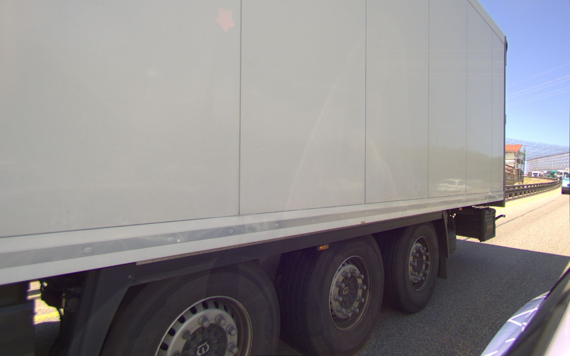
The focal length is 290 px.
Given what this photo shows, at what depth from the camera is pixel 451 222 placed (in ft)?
19.4

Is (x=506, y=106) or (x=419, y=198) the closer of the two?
(x=419, y=198)

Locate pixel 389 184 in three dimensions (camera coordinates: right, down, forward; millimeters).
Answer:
(971, 83, 2649)

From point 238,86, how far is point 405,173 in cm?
212

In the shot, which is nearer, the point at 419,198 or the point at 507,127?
the point at 419,198

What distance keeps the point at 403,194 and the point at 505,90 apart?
407 cm

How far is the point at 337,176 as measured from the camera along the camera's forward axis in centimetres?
188

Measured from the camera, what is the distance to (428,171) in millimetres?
3168

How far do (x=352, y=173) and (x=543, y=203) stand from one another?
20662mm

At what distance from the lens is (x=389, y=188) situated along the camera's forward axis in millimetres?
2682

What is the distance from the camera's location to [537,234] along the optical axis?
25.2 feet

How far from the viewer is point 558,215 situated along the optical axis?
11.7 m

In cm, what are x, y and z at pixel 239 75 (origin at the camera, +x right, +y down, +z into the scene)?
(-19, -43, 133)

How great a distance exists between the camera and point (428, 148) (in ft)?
10.4

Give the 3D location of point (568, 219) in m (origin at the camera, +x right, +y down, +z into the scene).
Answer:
(10.23, 1.54, 10.51)

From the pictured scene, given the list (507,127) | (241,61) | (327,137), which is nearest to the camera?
(241,61)

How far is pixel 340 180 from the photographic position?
6.75 ft

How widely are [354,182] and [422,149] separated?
4.46 feet

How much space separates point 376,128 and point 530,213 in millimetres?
13920

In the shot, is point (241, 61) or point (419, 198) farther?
point (419, 198)

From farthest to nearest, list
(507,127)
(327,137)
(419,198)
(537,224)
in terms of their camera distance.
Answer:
(537,224) > (507,127) > (419,198) > (327,137)

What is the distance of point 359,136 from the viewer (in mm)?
2221

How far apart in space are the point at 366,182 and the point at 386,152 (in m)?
0.42
